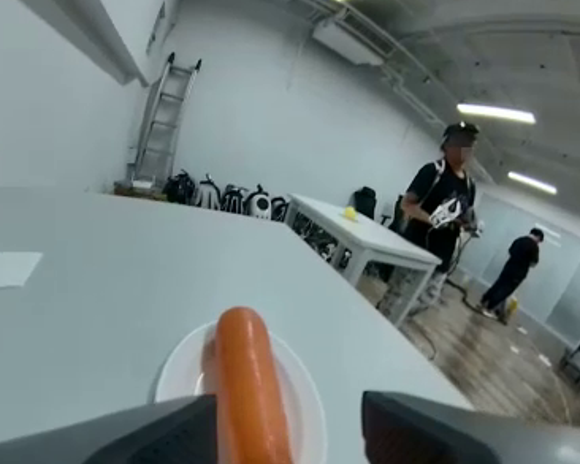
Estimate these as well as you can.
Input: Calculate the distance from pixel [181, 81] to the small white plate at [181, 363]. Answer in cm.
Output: 331.7 cm
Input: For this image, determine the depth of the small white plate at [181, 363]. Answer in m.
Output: 0.162 m
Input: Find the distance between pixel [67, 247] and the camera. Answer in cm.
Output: 25.8 cm
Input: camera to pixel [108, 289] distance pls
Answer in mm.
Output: 220 mm
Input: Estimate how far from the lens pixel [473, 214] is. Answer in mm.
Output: 1205 mm
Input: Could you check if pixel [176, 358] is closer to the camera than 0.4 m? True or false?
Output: true
